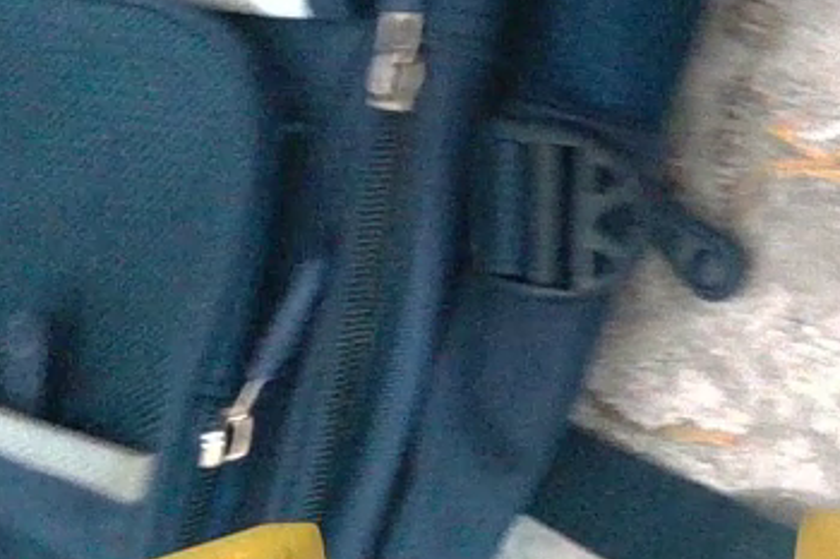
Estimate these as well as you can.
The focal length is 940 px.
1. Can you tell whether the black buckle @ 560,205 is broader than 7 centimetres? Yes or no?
No.
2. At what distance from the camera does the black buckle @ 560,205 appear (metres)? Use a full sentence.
The distance from the camera to the black buckle @ 560,205 is 0.168 metres.
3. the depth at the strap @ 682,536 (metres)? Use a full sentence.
From where the picture was taken, the strap @ 682,536 is about 0.193 metres away.
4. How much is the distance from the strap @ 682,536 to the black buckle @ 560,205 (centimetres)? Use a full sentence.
The strap @ 682,536 and the black buckle @ 560,205 are 7.7 centimetres apart.
